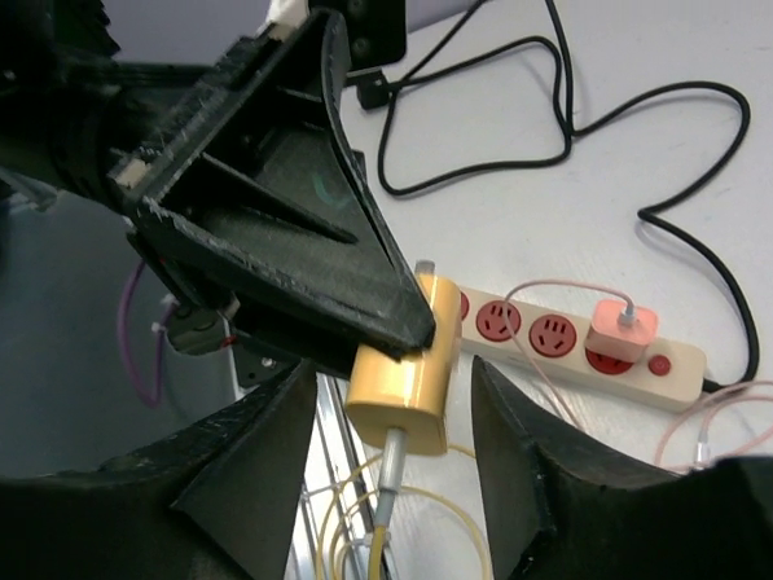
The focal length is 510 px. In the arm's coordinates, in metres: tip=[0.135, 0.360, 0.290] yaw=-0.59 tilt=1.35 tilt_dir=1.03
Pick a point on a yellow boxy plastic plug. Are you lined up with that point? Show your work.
Yellow boxy plastic plug: at (391, 394)
Spot straight below the gripper: (390, 371)
Offset right in the picture ≈ 0.004 m
Offset up in the picture ≈ -0.010 m
Picture right, in the arm's axes = (cos(yaw), sin(yaw)) = (cos(-0.59), sin(-0.59)) = (0.831, -0.556)
Picture up, in the arm's axes = (-sin(yaw), cos(yaw)) = (0.556, 0.831)
Move = offset right × picture right + offset up × picture up = 0.004 × (0.831, -0.556) + (-0.010) × (0.556, 0.831) = (-0.002, -0.011) m
Target = tip + move = (0.135, 0.360) + (-0.002, -0.011) = (0.133, 0.349) m
Distance to move = √((-0.002)² + (-0.011)²) = 0.011 m
Lined up (within 0.02 m)? 0.011 < 0.02, so yes
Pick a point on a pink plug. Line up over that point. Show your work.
Pink plug: at (622, 333)
Spot straight below the gripper: (390, 371)
Offset right in the picture ≈ 0.107 m
Offset up in the picture ≈ 0.093 m
Picture right, in the arm's axes = (cos(yaw), sin(yaw)) = (cos(-0.59), sin(-0.59)) = (0.831, -0.556)
Picture up, in the arm's axes = (-sin(yaw), cos(yaw)) = (0.556, 0.831)
Move = offset right × picture right + offset up × picture up = 0.107 × (0.831, -0.556) + 0.093 × (0.556, 0.831) = (0.141, 0.018) m
Target = tip + move = (0.135, 0.360) + (0.141, 0.018) = (0.276, 0.378) m
Distance to move = √(0.141² + 0.018²) = 0.142 m
Lined up before moving (within 0.02 m)? 0.142 ≥ 0.02, so no
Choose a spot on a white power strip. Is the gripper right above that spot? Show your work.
White power strip: at (664, 381)
Spot straight below the gripper: (390, 371)
Offset right in the picture ≈ 0.140 m
Offset up in the picture ≈ 0.072 m
Picture right, in the arm's axes = (cos(yaw), sin(yaw)) = (cos(-0.59), sin(-0.59)) = (0.831, -0.556)
Picture up, in the arm's axes = (-sin(yaw), cos(yaw)) = (0.556, 0.831)
Move = offset right × picture right + offset up × picture up = 0.140 × (0.831, -0.556) + 0.072 × (0.556, 0.831) = (0.156, -0.018) m
Target = tip + move = (0.135, 0.360) + (0.156, -0.018) = (0.291, 0.342) m
Distance to move = √(0.156² + (-0.018)²) = 0.157 m
Lined up (within 0.02 m)? 0.157 ≥ 0.02, so no
